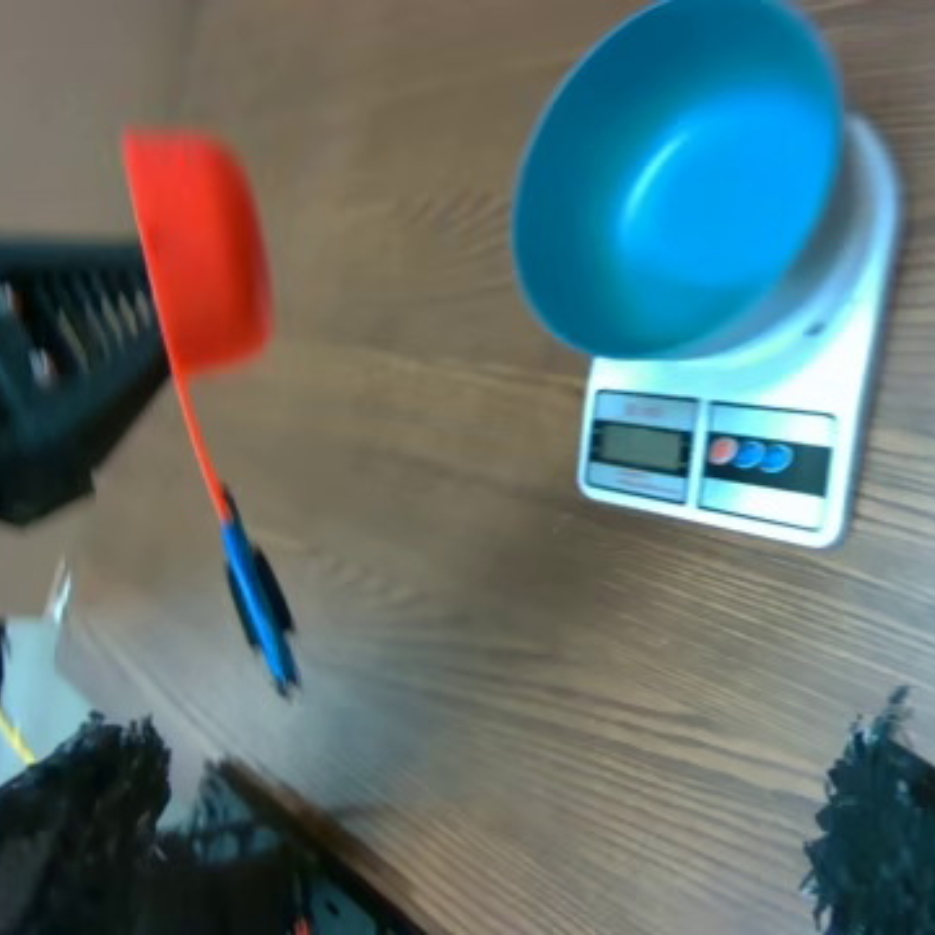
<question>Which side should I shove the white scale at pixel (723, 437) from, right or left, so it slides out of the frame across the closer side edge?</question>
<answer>left</answer>
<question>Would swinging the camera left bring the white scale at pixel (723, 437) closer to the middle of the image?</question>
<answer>no</answer>
